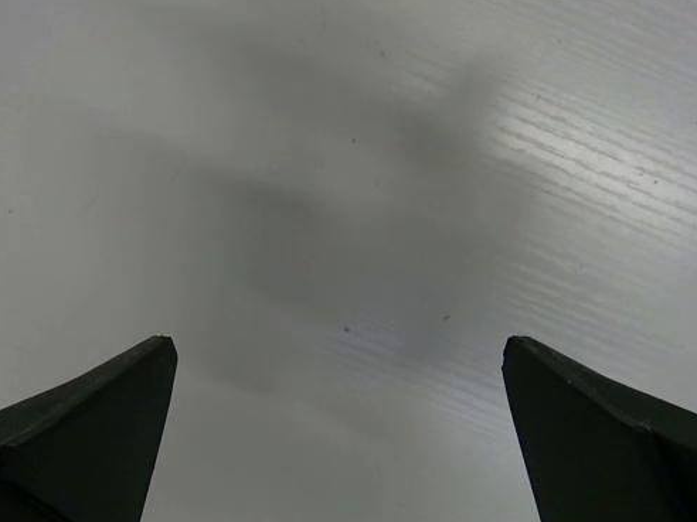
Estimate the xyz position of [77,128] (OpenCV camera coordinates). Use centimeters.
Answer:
(-11.2, -5.5, 23.0)

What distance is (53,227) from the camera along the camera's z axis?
0.243 m

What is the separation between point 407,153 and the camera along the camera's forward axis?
0.208 meters

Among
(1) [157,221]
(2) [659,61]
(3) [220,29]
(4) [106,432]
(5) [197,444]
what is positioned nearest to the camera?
(4) [106,432]

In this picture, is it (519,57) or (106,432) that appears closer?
(106,432)

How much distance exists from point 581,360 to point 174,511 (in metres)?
0.201

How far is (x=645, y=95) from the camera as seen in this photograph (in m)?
0.189

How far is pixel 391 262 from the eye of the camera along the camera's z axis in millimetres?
219

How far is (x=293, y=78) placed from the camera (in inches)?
8.23

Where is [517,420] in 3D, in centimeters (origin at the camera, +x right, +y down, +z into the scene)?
(4.2, 4.0, 13.8)

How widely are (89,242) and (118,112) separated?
5.8cm

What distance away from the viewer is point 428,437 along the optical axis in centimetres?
23.4

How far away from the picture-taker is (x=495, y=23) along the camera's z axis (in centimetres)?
19.2

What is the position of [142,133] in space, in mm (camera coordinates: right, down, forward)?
(-83, -51, 225)

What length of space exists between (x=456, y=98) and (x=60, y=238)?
0.178 metres

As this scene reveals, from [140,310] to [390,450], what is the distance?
125 millimetres

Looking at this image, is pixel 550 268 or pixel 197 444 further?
pixel 197 444

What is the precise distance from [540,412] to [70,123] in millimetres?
211

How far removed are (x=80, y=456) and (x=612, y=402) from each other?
0.092m

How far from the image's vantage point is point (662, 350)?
20.8 centimetres

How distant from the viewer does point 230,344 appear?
9.46 inches

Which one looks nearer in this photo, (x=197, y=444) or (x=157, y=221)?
(x=157, y=221)

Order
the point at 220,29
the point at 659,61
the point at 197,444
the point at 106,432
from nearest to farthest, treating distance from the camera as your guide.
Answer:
1. the point at 106,432
2. the point at 659,61
3. the point at 220,29
4. the point at 197,444
